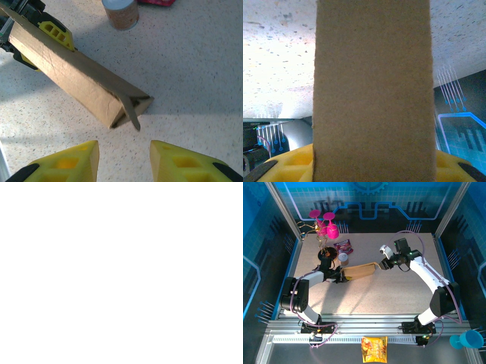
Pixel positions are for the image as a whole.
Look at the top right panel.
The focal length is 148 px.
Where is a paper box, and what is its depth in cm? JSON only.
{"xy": [372, 95], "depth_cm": 5.3}
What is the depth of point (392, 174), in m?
0.052
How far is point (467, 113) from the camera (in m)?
0.596
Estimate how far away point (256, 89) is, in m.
0.166
